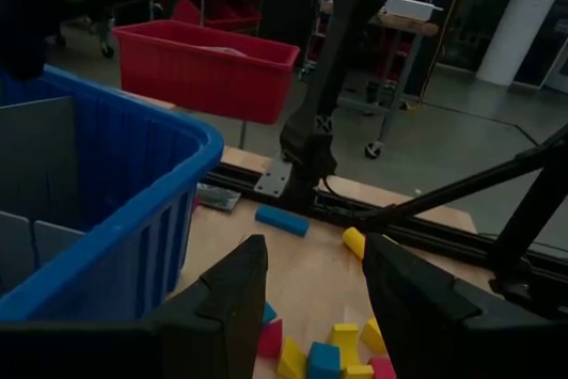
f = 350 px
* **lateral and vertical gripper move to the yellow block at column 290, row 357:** Left 0.5cm; down 23.8cm.
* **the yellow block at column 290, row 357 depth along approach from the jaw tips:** 18.8cm.
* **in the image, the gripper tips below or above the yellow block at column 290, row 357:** Above.
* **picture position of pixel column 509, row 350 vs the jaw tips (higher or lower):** Lower.
